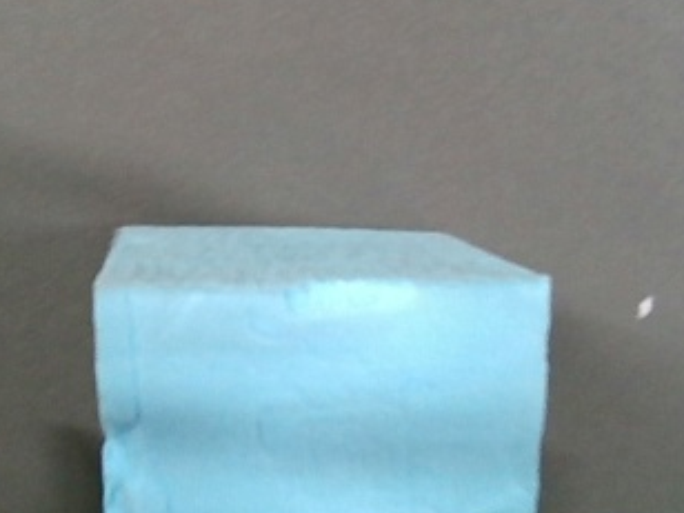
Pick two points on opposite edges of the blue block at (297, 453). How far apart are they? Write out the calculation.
Physical span ≈ 6.1 cm
Edges: (105, 453), (538, 453)
Span in the image = 538 − 105 = 433 px
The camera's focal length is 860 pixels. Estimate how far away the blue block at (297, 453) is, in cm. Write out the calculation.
Distance from the camera = focal length × physical span ÷ span in the image = 860 × 6.1 ÷ 433 = 12.1 cm
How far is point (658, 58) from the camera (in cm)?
16.0
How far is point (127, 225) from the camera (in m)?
0.166
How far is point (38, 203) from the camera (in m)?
0.167
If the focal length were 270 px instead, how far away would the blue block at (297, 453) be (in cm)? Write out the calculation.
Distance from the camera = focal length × physical span ÷ span in the image = 270 × 6.1 ÷ 433 = 3.8 cm
